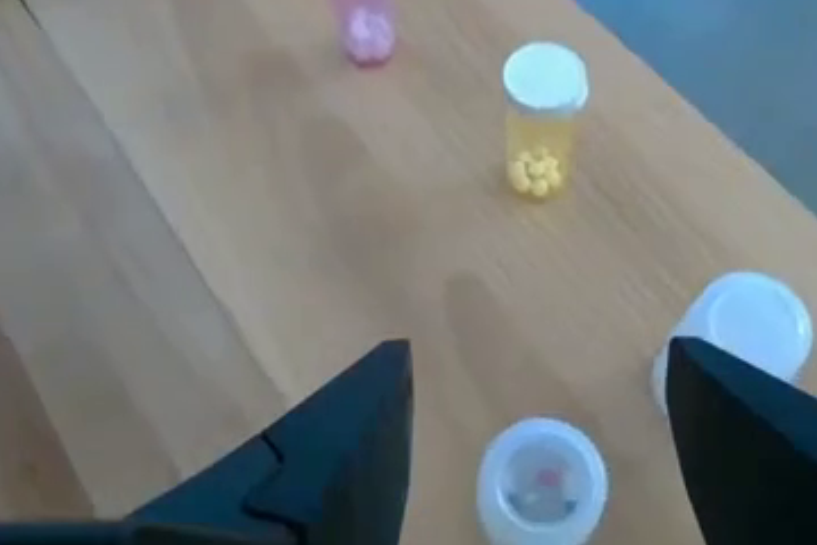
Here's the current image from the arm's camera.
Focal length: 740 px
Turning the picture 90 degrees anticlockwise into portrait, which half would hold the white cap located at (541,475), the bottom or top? top
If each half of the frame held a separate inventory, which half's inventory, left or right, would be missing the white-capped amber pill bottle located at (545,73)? left
